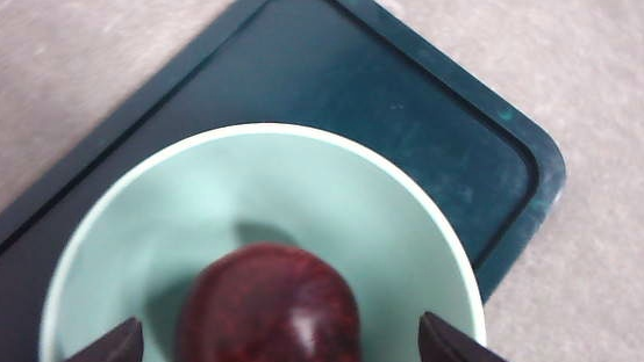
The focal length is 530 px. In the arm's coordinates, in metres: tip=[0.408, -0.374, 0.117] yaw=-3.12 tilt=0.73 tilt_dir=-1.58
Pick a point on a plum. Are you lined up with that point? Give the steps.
Plum: pixel (269, 345)
Where the gripper would land if lowered vertically: (284, 345)
Error right in the image ≈ -0.005 m
Error up in the image ≈ 0.000 m
Image right, in the arm's axes = (cos(yaw), sin(yaw)) = (cos(-3.12), sin(-3.12)) = (-1.000, -0.022)
Image up, in the arm's axes = (-sin(yaw), cos(yaw)) = (0.022, -1.000)
Move = error right × image right + error up × image up = -0.005 × (-1.000, -0.022) + 0.000 × (0.022, -1.000) = (0.005, 0.000) m
New position = tip + move = (0.408, -0.374) + (0.005, 0.000) = (0.413, -0.374) m
Length of the move = √(0.005² + 0.000²) = 0.005 m
Lined up (within 0.02 m)? 0.005 < 0.02, so yes
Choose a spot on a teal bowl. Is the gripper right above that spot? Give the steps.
Teal bowl: pixel (152, 216)
Where the gripper would land if lowered vertically: (284, 345)
Error right in the image ≈ -0.043 m
Error up in the image ≈ 0.043 m
Image right, in the arm's axes = (cos(yaw), sin(yaw)) = (cos(-3.12), sin(-3.12)) = (-1.000, -0.022)
Image up, in the arm's axes = (-sin(yaw), cos(yaw)) = (0.022, -1.000)
Move = error right × image right + error up × image up = -0.043 × (-1.000, -0.022) + 0.043 × (0.022, -1.000) = (0.044, -0.042) m
New position = tip + move = (0.408, -0.374) + (0.044, -0.042) = (0.452, -0.416) m
Length of the move = √(0.044² + (-0.042)²) = 0.061 m
Lined up (within 0.02 m)? 0.061 ≥ 0.02, so no
